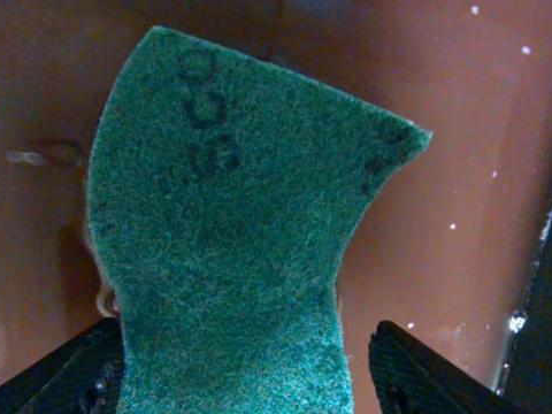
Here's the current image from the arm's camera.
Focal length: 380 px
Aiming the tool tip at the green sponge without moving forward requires 0 centimeters to the right and 5 centimeters up.
